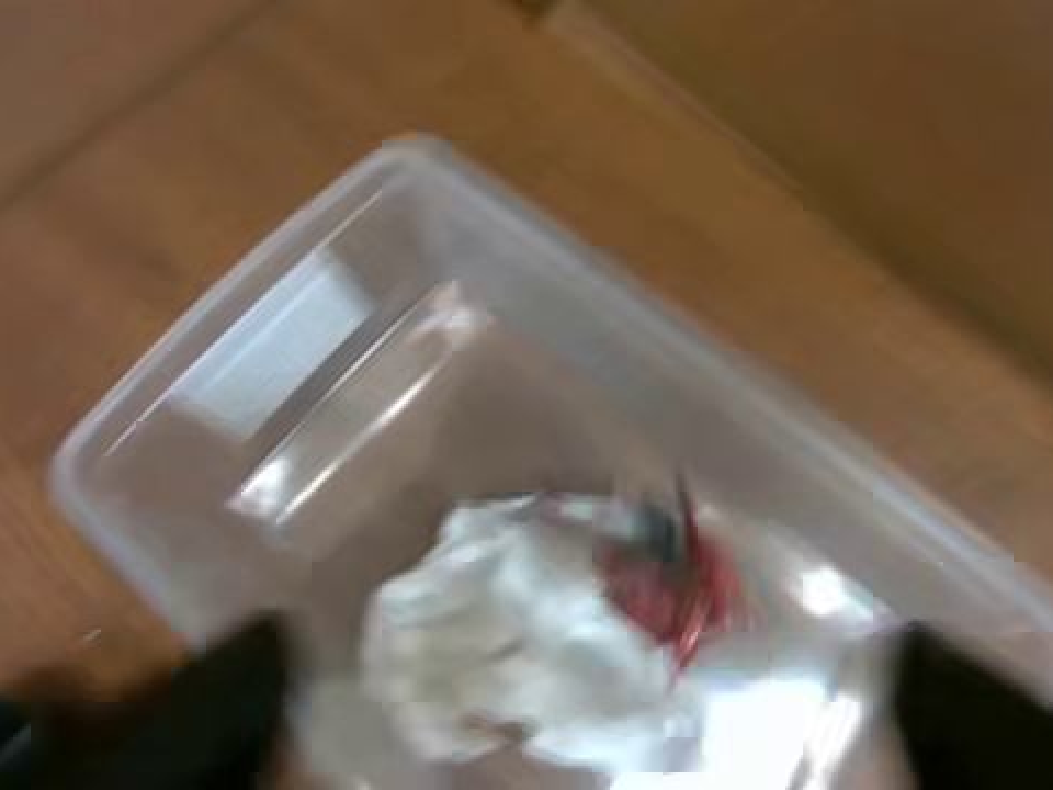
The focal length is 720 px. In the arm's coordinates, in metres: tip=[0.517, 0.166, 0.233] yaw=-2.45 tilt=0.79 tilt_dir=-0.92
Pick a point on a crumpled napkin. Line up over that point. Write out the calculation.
Crumpled napkin: pixel (494, 639)
Going straight down, the gripper lands at: (572, 643)
Offset right in the picture ~ -0.033 m
Offset up in the picture ~ 0.001 m
Picture right, in the arm's axes = (cos(yaw), sin(yaw)) = (cos(-2.45), sin(-2.45)) = (-0.770, -0.638)
Picture up, in the arm's axes = (-sin(yaw), cos(yaw)) = (0.638, -0.770)
Move = offset right * picture right + offset up * picture up = -0.033 * (-0.770, -0.638) + 0.001 * (0.638, -0.770) = (0.026, 0.020) m
New position = tip + move = (0.517, 0.166) + (0.026, 0.020) = (0.543, 0.186) m
Distance to move = sqrt(0.026**2 + 0.020**2) = 0.033 m
Lined up before moving (within 0.02 m)? 0.033 >= 0.02, so no
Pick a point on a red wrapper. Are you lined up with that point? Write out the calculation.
Red wrapper: pixel (670, 593)
Going straight down, the gripper lands at: (572, 643)
Offset right in the picture ~ 0.044 m
Offset up in the picture ~ 0.022 m
Picture right, in the arm's axes = (cos(yaw), sin(yaw)) = (cos(-2.45), sin(-2.45)) = (-0.770, -0.638)
Picture up, in the arm's axes = (-sin(yaw), cos(yaw)) = (0.638, -0.770)
Move = offset right * picture right + offset up * picture up = 0.044 * (-0.770, -0.638) + 0.022 * (0.638, -0.770) = (-0.020, -0.045) m
New position = tip + move = (0.517, 0.166) + (-0.020, -0.045) = (0.497, 0.121) m
Distance to move = sqrt((-0.020)**2 + (-0.045)**2) = 0.049 m
Lined up (within 0.02 m)? 0.049 >= 0.02, so no
